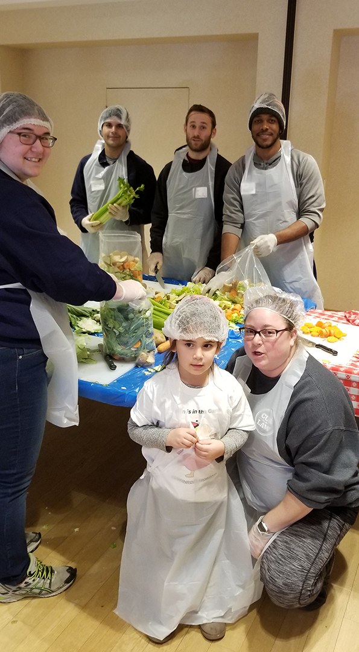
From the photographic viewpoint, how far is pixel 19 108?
157cm

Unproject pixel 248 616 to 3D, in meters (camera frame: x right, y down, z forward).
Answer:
(0.24, 1.02, 1.84)

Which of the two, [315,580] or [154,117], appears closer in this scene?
[315,580]

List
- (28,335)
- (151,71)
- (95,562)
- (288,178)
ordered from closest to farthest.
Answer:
1. (28,335)
2. (95,562)
3. (288,178)
4. (151,71)

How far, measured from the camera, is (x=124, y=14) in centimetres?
462

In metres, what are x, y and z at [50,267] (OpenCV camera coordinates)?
(-0.38, -0.17, 1.55)

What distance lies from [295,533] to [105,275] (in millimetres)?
1040

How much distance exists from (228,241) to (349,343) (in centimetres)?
109

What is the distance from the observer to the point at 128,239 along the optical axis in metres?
2.08

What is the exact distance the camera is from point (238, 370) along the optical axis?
186 cm

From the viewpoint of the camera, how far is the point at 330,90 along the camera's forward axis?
4242 mm

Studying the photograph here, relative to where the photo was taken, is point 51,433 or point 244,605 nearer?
point 244,605

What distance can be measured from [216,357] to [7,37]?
4.64 meters

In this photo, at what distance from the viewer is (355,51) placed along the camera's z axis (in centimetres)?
432

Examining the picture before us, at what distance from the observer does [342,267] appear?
4.91 m

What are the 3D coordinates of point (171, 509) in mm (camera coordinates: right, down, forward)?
(-25, 589, 1687)

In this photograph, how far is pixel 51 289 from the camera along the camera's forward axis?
1.58 metres

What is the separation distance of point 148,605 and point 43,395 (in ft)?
2.57

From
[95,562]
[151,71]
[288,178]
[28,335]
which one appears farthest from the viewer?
[151,71]

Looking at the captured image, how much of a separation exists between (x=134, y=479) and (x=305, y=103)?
10.6ft

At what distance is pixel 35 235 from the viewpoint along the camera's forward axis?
1522 millimetres

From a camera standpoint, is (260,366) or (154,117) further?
(154,117)

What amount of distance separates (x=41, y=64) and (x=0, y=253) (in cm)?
480
